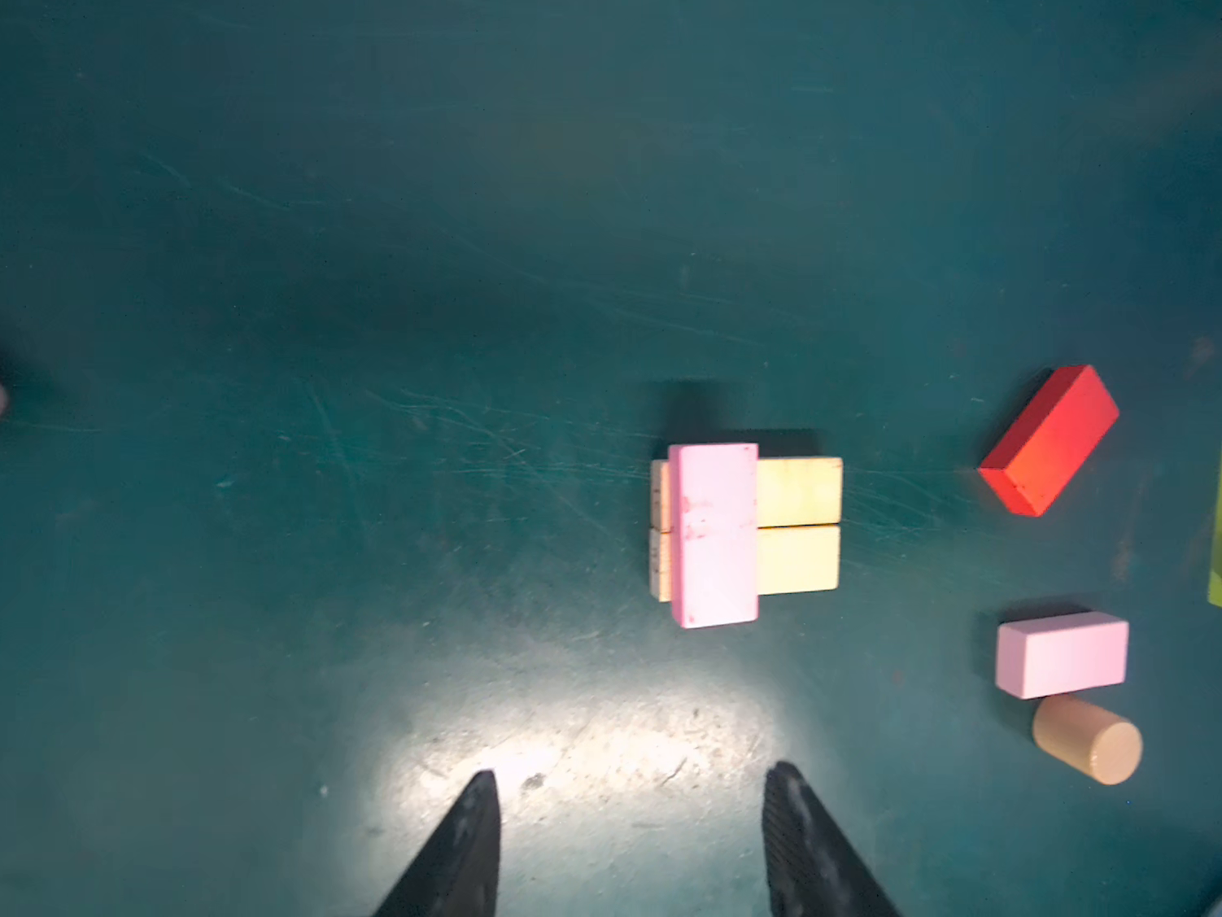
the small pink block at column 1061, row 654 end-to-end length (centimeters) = 7
